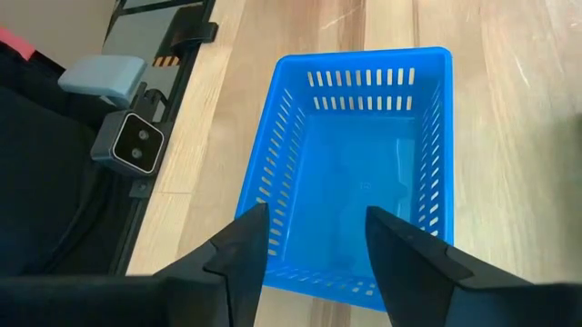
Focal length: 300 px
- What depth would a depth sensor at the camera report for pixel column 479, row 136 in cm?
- 20 cm
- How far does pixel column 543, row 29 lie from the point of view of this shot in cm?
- 22 cm
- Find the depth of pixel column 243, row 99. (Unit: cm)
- 28 cm
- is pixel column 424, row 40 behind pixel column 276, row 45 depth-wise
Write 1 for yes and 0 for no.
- 0
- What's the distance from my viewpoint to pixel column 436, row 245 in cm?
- 7 cm
